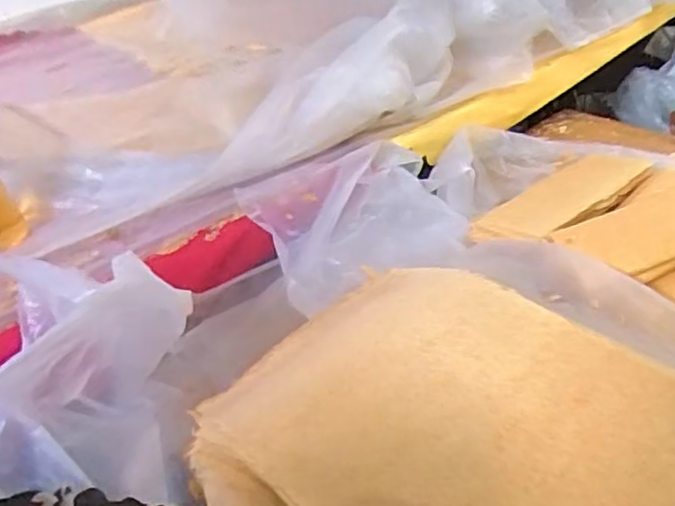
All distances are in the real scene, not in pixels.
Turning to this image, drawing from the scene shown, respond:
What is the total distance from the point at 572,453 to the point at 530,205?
0.475m

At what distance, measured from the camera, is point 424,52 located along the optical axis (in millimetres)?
1138

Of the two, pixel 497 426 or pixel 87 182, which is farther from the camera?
pixel 87 182

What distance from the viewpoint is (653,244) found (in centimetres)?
65.9

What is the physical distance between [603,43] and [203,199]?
2.720 ft

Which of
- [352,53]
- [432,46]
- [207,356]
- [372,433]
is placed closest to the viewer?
[372,433]

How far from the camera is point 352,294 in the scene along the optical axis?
0.719m

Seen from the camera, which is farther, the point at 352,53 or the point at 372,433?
the point at 352,53

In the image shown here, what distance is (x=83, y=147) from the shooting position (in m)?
1.065

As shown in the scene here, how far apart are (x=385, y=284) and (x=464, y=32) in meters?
0.618

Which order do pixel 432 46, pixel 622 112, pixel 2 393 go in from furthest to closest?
pixel 622 112 → pixel 432 46 → pixel 2 393

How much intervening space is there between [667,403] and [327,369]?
0.933 feet

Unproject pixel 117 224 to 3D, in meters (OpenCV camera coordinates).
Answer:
(-0.265, -0.032, 0.882)

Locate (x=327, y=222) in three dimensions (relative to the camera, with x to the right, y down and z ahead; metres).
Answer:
(-0.005, -0.037, 0.812)

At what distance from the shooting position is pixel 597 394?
16.81 inches

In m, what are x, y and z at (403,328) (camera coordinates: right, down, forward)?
(0.063, 0.068, 0.558)

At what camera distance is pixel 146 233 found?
33.70 inches

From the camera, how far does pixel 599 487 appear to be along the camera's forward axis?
1.243 ft

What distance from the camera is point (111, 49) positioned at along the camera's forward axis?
5.211ft

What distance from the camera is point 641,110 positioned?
4.653 ft

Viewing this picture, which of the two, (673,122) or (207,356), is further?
(673,122)

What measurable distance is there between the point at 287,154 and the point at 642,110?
0.983m

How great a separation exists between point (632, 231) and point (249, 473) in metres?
0.501
